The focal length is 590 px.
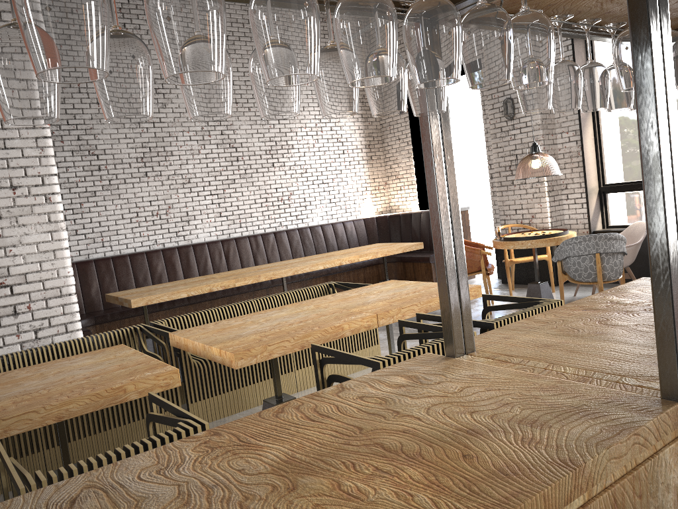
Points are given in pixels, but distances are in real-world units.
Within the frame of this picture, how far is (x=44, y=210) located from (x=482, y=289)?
5.88 metres

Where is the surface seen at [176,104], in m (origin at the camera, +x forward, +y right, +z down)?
(8.56, -2.37, -2.01)

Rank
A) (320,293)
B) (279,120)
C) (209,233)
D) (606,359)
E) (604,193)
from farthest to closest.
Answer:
1. (279,120)
2. (209,233)
3. (604,193)
4. (320,293)
5. (606,359)

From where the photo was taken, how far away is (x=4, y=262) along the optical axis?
413cm

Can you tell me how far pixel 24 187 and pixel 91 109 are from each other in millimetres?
4050

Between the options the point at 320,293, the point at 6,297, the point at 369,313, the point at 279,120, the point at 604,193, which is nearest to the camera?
the point at 369,313

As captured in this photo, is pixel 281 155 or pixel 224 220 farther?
pixel 281 155

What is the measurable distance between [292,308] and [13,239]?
2037 mm

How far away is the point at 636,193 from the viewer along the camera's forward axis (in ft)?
24.6

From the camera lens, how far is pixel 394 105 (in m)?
1.28

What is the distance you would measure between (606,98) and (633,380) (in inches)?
35.7

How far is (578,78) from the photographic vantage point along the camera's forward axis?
1675mm

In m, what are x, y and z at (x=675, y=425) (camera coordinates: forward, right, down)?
(1.11, 0.63, 0.35)

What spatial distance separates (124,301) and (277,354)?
3452 millimetres

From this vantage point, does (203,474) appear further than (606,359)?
No

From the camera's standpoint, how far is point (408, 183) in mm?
10422

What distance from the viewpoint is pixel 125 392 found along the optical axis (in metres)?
2.81

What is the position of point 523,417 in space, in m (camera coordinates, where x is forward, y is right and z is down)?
(1.14, 0.36, 0.34)

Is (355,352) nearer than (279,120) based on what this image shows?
Yes

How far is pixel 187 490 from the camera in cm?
101

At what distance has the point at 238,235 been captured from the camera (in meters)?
9.10

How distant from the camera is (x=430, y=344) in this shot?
2.97 meters

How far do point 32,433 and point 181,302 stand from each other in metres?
3.91
